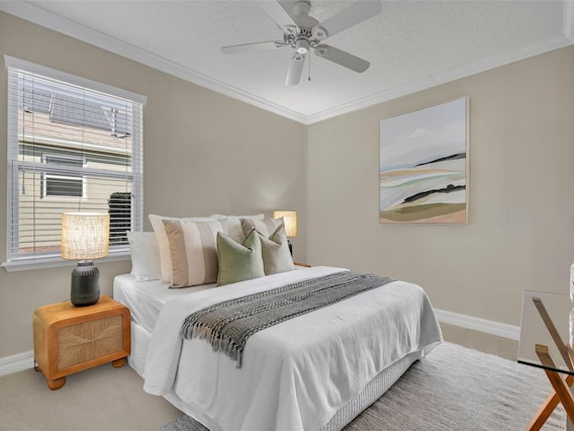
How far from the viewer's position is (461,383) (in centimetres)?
208

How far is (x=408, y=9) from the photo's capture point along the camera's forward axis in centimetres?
225

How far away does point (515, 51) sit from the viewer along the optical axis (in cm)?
278

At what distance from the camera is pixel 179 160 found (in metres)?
3.26

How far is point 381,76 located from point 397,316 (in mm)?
2553

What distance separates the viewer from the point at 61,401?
76.9 inches

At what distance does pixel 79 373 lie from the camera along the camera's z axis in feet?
7.48

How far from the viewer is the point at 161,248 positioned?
2479mm

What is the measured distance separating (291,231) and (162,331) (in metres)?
2.43

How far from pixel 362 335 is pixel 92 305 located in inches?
76.8

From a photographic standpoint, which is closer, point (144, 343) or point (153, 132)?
point (144, 343)

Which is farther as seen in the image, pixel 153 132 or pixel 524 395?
pixel 153 132

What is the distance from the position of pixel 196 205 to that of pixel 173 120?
91 centimetres

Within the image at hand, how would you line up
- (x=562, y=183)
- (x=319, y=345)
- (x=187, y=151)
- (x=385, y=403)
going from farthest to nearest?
(x=187, y=151), (x=562, y=183), (x=385, y=403), (x=319, y=345)

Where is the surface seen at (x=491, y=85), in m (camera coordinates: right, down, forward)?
(2.03, -1.28, 2.98)

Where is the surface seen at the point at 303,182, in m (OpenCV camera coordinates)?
(0.26, -0.50, 4.70)

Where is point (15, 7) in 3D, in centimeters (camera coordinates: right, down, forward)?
(-196, -151, 228)

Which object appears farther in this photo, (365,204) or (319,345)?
(365,204)

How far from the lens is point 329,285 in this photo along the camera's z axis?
223 cm

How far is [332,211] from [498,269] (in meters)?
2.10

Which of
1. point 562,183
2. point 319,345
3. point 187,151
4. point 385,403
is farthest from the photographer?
point 187,151

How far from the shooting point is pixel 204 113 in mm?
3485

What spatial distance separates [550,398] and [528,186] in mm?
2048
